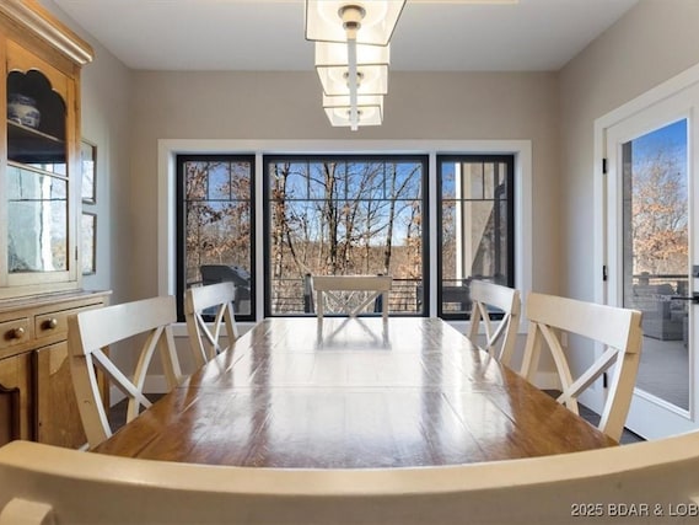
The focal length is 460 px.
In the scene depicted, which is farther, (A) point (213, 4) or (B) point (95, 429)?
(A) point (213, 4)

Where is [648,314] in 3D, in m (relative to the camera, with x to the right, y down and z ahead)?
(1.71, 0.30, 2.64)

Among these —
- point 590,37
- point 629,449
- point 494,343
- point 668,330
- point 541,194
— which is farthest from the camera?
point 541,194

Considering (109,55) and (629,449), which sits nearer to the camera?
(629,449)

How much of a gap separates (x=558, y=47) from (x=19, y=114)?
3.22 metres

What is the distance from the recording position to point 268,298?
12.6ft

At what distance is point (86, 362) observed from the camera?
109cm

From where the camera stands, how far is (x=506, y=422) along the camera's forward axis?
3.04 ft

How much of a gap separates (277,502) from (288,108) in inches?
142

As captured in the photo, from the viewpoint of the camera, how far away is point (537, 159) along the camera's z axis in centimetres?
363

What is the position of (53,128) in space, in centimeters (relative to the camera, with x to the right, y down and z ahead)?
(-138, -62, 217)

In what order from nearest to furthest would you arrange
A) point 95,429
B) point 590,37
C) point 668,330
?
point 95,429, point 668,330, point 590,37

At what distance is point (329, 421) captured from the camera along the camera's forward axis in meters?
0.95

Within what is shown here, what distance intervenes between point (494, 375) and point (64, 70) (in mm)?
2360

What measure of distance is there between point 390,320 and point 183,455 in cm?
173

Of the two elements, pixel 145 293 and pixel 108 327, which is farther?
pixel 145 293

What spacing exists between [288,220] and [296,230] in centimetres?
11

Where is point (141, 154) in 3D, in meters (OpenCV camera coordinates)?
(-1.60, -0.83, 3.59)

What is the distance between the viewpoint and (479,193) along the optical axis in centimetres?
382

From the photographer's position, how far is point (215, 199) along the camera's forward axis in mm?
3794

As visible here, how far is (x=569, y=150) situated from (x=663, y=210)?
115 centimetres

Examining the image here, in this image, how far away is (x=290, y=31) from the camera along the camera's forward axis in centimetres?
298

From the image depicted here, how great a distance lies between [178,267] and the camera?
375 cm
